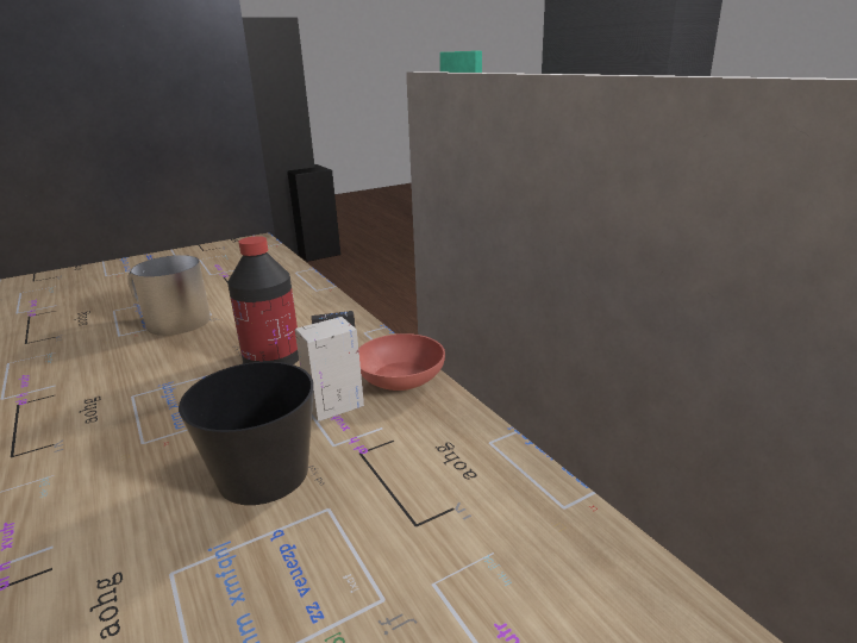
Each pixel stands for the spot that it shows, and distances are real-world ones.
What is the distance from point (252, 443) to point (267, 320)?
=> 235 mm
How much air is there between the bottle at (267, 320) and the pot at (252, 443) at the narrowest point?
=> 131 mm
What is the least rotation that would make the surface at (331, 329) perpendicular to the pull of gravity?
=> 1 degree
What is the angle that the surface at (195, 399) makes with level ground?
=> 80 degrees
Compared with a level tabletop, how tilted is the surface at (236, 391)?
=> 80 degrees
